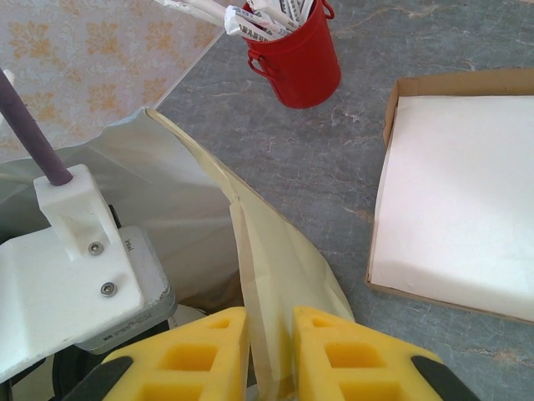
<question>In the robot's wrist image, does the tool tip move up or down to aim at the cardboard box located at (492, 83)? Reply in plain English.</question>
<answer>The answer is up.</answer>
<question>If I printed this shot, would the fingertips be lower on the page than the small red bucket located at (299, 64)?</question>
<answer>Yes.</answer>
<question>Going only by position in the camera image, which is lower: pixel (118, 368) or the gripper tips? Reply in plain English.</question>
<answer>In the camera image, pixel (118, 368) appears lower than the gripper tips.</answer>
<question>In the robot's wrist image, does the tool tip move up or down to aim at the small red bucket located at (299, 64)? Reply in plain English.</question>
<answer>The answer is up.</answer>
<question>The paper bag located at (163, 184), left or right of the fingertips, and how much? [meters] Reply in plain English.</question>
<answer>0.064 meters to the left.</answer>
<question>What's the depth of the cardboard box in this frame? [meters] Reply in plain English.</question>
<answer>Approximately 0.304 meters.</answer>
